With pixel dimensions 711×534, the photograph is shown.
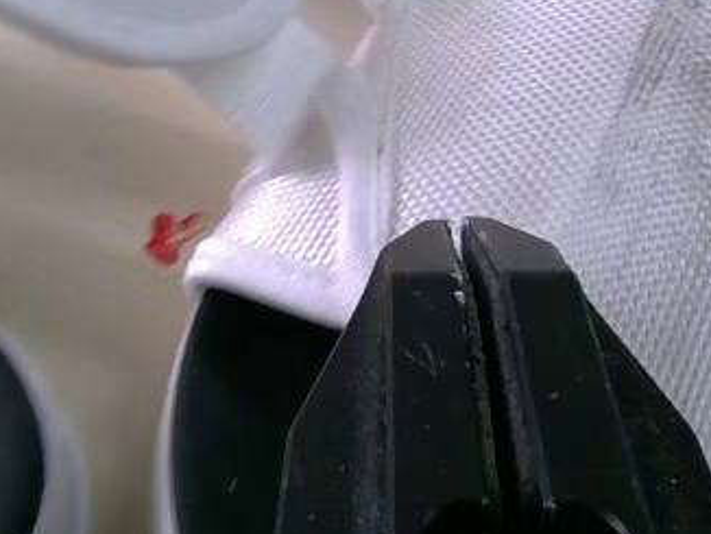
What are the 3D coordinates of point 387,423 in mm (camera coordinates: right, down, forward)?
(2, 11, 62)

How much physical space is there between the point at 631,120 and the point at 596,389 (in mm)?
68

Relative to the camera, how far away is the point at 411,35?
14.0cm

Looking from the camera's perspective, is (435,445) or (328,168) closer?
(435,445)

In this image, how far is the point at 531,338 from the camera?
6.7 cm

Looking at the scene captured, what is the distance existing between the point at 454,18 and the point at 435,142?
0.090 feet

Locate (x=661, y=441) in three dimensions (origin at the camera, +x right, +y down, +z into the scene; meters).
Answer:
(0.023, 0.013, 0.066)

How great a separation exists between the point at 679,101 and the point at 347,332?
0.075 m

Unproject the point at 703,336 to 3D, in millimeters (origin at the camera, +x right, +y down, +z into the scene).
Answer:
(45, 9, 111)

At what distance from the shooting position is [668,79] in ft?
0.413

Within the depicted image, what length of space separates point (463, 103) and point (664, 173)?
30 mm

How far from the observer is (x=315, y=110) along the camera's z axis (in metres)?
0.130

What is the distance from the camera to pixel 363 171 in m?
0.123

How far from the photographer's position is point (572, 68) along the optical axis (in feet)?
0.416

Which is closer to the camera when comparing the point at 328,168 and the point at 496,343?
the point at 496,343

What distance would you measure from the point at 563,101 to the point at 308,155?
1.51 inches

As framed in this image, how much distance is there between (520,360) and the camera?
6.5 centimetres

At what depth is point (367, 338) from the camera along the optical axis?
0.071 meters

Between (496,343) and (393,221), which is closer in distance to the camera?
(496,343)

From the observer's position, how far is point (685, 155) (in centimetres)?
11.9
